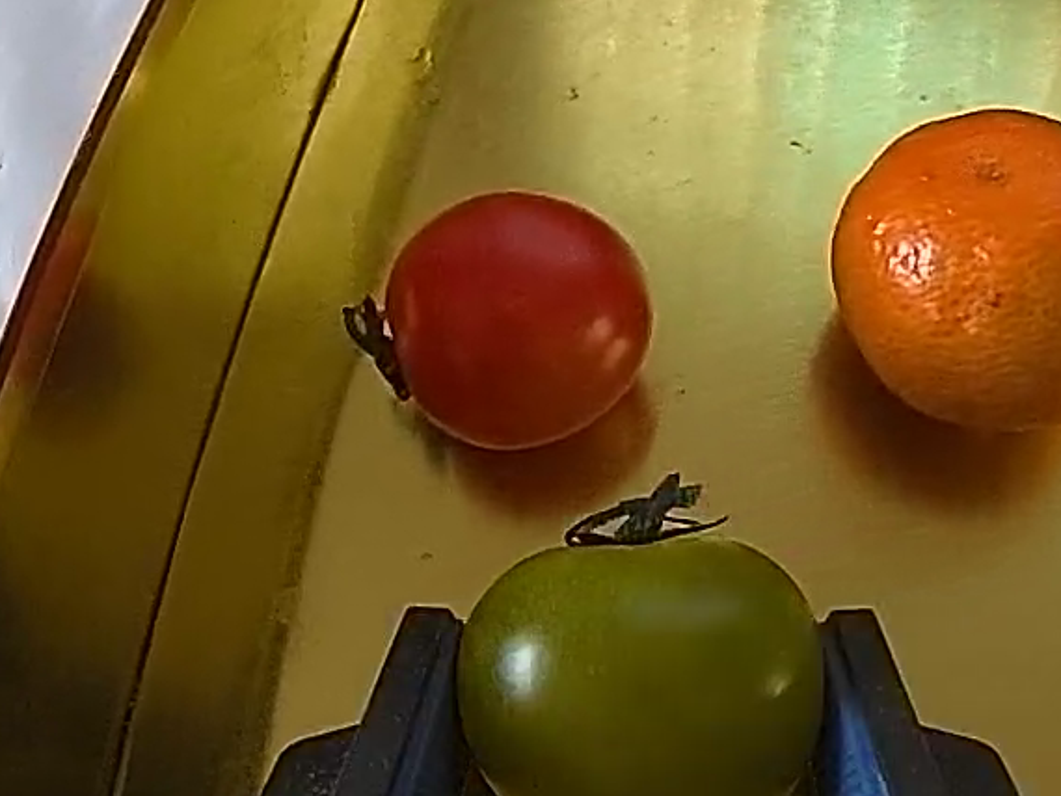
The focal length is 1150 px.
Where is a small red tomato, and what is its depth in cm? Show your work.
Position in the image: (510, 322)
Edge pixels: (414, 232), (614, 404)
Size in the image = sqrt((614 - 414)^2 + (404 - 232)^2) = 264 px
Actual size ≈ 3.1 cm
Distance from the camera = focal length * actual size / size in the image = 1150 * 3.1 / 264 = 13.5 cm
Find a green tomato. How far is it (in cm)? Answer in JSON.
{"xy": [644, 692], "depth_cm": 10.1}
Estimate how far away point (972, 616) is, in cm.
13.6
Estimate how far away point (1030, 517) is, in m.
0.141
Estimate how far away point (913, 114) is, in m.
0.170
